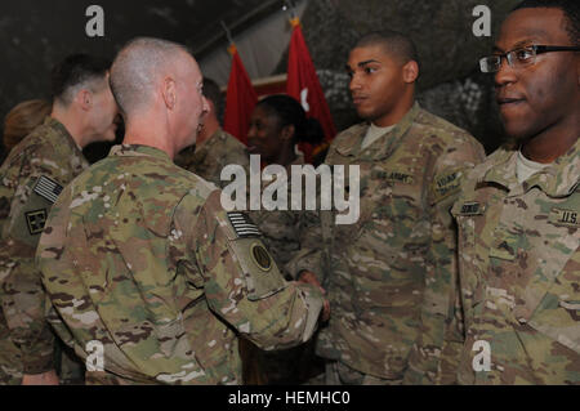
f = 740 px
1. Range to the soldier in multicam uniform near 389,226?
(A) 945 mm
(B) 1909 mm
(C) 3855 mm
B
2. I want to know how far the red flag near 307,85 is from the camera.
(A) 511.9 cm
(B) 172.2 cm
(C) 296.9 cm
C
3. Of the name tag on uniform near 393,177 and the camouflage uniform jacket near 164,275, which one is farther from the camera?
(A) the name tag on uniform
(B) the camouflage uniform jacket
A
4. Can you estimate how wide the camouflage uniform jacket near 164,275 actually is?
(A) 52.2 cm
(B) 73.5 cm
A
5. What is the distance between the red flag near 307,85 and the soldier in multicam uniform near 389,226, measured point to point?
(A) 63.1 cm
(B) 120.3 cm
B
